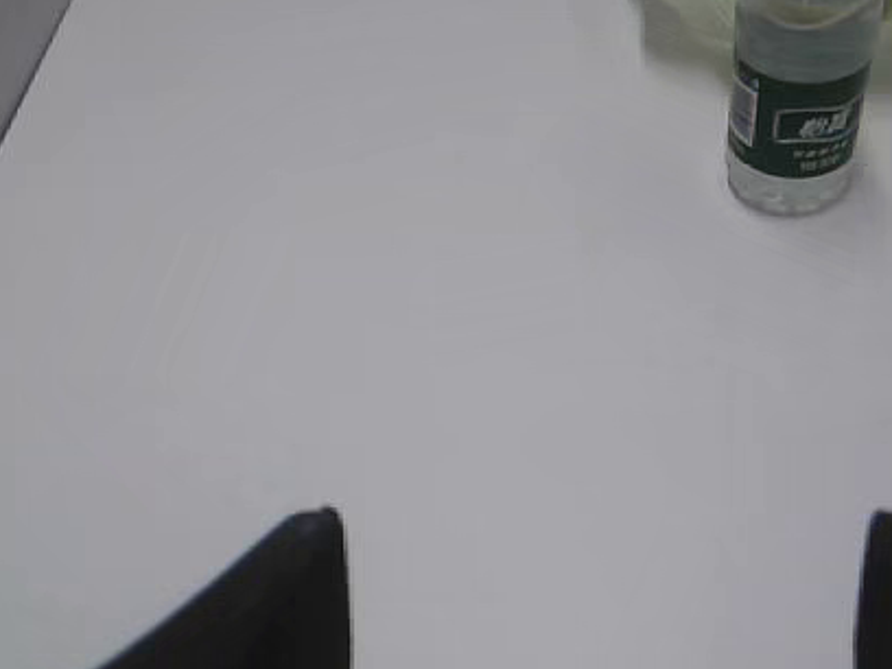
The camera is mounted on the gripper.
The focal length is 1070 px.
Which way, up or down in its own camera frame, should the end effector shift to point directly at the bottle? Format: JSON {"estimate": "up"}
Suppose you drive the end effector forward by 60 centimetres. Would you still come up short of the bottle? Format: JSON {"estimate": false}
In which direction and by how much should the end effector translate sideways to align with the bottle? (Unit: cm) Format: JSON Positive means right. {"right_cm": 8.6}
